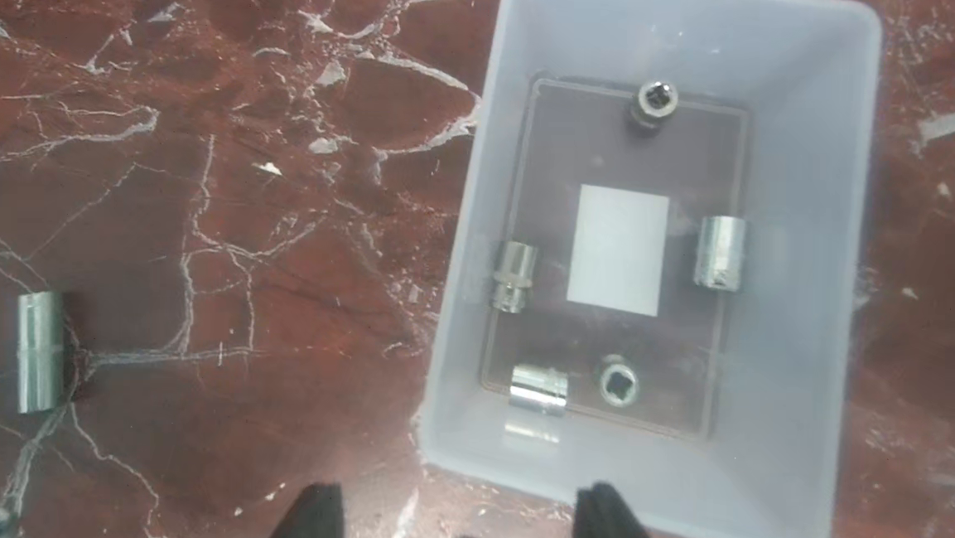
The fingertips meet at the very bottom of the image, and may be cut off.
Should the hand be moved left or right to match up with the white label near (619, 233)? Reply in plain English. Answer: With respect to the fingers, the white label near (619, 233) is located on the right.
Should the hand be moved left or right to match up with the translucent storage box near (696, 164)? Reply in plain English. Answer: With respect to the fingers, the translucent storage box is located on the right.
How far must I push the gripper forward so the fingertips line up with the white label near (619, 233)? Reply in plain English. Answer: For the fingertips to be even with the white label near (619, 233), the arm must advance 14 cm.
How far forward, along the gripper's axis, is the translucent storage box from the tips of the jaws? Reply in plain English. Answer: Depth-wise, along the approach, the translucent storage box lies in front of the fingers by 15 cm.
